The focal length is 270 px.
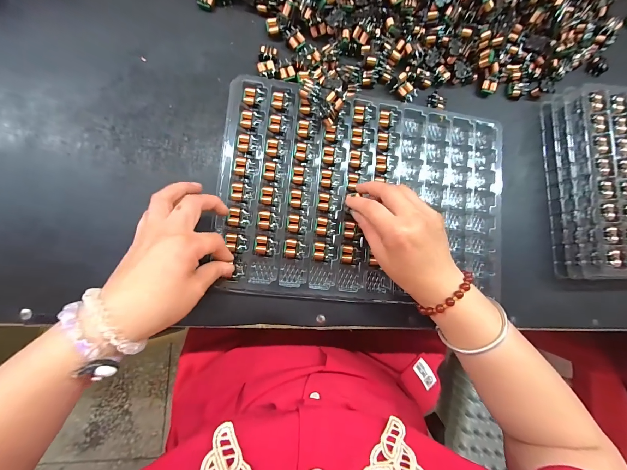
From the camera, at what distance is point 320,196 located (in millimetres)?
305

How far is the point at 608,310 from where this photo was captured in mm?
363

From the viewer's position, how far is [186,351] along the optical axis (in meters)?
0.403

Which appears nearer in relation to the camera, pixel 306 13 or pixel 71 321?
pixel 71 321

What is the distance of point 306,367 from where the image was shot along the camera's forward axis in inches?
12.86

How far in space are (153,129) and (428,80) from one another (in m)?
0.336

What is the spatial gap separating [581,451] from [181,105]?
1.653ft

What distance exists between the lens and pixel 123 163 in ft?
0.947

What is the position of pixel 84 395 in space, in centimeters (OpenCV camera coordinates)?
(-75.2, 52.7, 87.9)

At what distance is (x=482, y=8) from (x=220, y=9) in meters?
0.314

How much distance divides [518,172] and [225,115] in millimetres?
393

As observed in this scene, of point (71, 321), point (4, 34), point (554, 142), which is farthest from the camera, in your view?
point (554, 142)

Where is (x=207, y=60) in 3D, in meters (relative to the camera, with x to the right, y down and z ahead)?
(-0.125, -0.206, 0.315)

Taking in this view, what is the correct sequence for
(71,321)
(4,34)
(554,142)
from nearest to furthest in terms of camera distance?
(71,321) < (4,34) < (554,142)

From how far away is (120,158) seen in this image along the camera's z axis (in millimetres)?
289

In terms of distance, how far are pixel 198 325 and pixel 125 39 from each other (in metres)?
0.332

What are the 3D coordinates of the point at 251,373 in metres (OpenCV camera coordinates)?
(-0.075, 0.168, 0.324)

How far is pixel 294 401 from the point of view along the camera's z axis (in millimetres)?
289

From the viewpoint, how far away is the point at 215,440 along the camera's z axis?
0.579 ft

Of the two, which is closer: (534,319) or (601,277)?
(601,277)

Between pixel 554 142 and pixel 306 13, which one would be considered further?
pixel 554 142

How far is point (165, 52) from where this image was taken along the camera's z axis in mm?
307

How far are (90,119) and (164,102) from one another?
7.7cm
